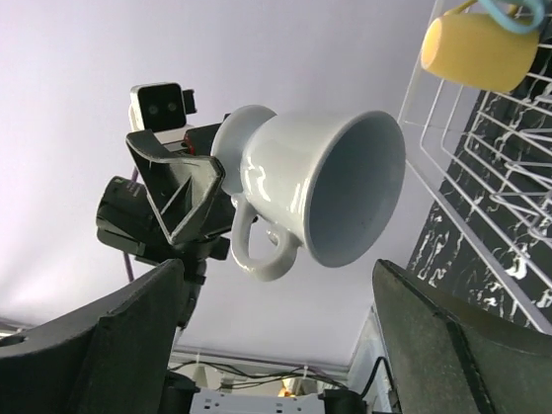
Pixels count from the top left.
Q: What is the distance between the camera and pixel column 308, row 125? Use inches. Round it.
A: 8 in
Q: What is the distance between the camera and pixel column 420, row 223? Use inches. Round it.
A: 28 in
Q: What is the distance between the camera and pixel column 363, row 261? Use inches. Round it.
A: 32 in
